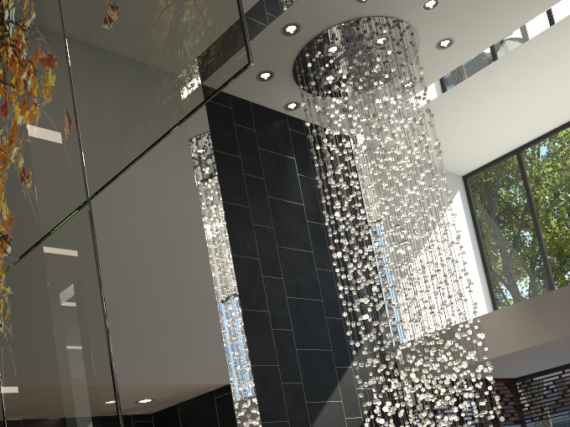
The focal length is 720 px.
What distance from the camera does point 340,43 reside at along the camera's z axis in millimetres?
7677

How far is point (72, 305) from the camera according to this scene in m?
1.35

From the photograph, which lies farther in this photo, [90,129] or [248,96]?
[248,96]

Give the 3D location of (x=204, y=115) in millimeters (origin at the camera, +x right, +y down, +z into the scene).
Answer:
(-806, -943, 7690)

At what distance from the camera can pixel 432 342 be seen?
276 inches

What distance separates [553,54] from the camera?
863cm

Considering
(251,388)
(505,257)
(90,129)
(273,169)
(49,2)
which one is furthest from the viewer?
(505,257)

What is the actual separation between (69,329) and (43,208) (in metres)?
0.26

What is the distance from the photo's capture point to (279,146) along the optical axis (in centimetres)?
837

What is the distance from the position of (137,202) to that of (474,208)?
6052 millimetres

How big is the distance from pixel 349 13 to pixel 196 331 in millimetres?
3275

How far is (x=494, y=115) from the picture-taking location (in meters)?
9.68

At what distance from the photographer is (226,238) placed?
7192 millimetres

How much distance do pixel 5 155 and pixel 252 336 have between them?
17.8 ft

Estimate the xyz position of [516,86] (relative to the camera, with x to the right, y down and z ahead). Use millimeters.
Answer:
(2721, -1434, 9129)

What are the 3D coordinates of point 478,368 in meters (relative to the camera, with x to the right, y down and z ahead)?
(1.77, 1.40, 6.50)

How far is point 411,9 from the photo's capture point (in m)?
7.44

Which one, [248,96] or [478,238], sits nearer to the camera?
[248,96]

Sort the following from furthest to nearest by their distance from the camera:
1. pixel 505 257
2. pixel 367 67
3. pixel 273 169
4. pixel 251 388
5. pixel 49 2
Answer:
pixel 505 257, pixel 273 169, pixel 367 67, pixel 251 388, pixel 49 2

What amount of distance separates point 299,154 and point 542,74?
9.74ft

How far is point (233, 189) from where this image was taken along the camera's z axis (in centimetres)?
755

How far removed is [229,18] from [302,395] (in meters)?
6.27
